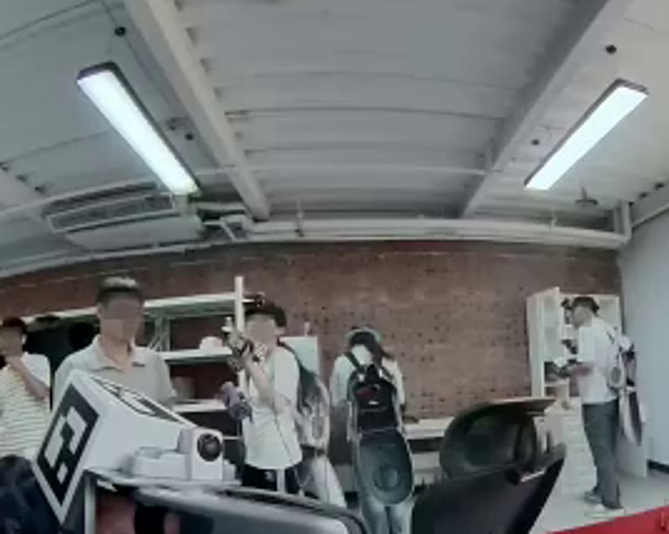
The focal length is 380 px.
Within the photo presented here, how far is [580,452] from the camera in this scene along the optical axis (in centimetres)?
259.4

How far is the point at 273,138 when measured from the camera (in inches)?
118.27

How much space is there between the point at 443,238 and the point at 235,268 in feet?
6.831

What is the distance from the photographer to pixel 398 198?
3910 mm

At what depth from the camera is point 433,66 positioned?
2.210 m

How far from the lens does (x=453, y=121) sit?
105.66 inches

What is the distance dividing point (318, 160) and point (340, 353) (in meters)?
1.738

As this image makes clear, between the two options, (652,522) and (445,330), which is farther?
(445,330)

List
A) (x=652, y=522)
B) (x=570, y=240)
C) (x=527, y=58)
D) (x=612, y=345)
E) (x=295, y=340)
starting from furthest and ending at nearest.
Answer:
(x=570, y=240)
(x=295, y=340)
(x=612, y=345)
(x=527, y=58)
(x=652, y=522)

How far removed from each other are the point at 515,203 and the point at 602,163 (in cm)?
105.5

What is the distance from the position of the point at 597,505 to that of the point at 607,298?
227.7cm

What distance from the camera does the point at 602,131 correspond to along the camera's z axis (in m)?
1.899

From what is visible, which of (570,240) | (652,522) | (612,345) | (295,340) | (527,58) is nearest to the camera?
(652,522)

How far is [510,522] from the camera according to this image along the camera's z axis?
76.7 cm

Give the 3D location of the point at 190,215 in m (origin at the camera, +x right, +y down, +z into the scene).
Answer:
(-1.260, -0.473, 3.519)

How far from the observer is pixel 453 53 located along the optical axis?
2.089m

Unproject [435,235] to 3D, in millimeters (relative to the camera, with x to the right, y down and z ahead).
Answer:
(968, -330, 3709)

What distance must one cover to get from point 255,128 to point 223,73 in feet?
1.906

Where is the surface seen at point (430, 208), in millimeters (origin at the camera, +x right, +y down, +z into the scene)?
(988, -648, 4040)

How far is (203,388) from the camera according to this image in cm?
342.0

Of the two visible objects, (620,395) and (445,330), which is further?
(445,330)

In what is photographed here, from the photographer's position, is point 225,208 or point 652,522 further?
point 225,208

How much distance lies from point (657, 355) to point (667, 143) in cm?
212.4
